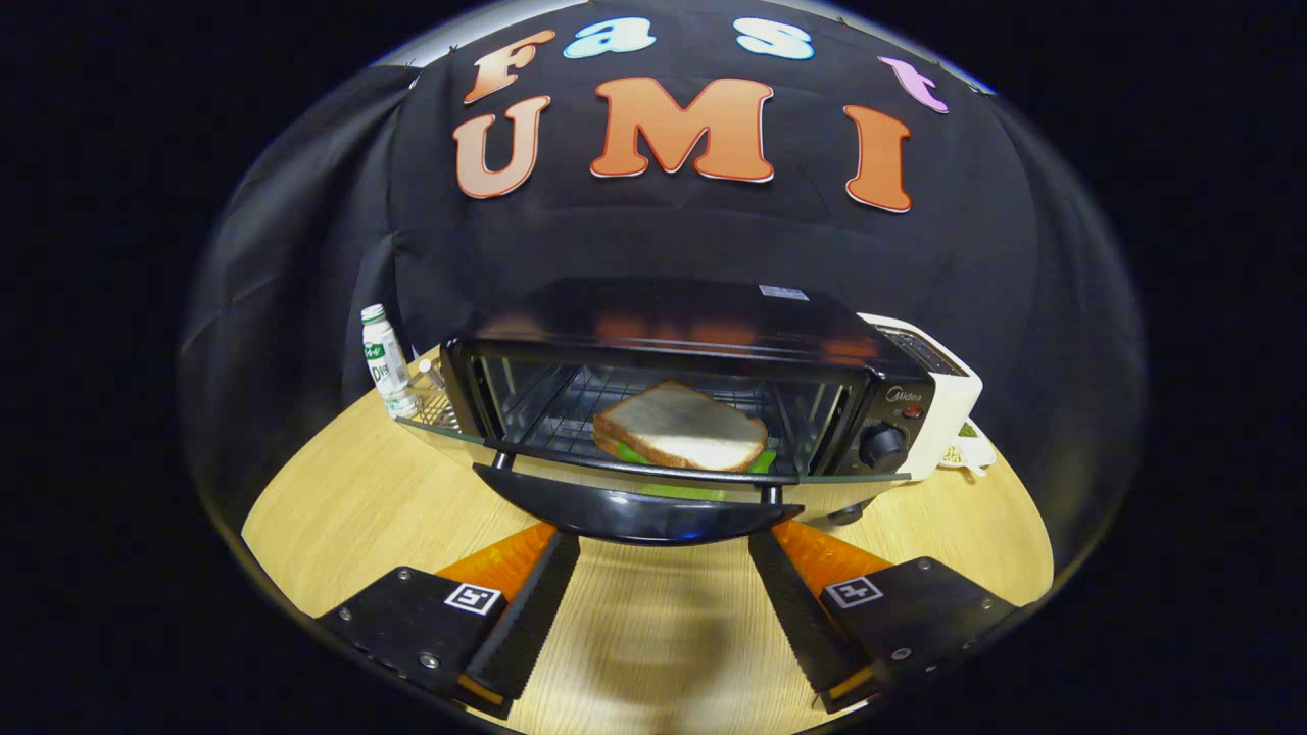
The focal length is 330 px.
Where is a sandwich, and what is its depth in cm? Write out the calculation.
Position in the image: (679, 427)
Opposite edges: (602, 411), (765, 441)
Span in the image = √((765 - 602)² + (441 - 411)²) = 166 px
Actual span ≈ 11.5 cm
Distance from the camera = focal length × actual span / span in the image = 330 × 11.5 / 166 = 22.9 cm
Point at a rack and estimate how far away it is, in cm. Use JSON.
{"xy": [573, 407], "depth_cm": 32.9}
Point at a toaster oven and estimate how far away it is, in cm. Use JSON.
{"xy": [694, 347], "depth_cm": 16.7}
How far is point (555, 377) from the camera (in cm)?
31.6
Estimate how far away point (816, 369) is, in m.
0.16
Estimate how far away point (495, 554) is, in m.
0.10
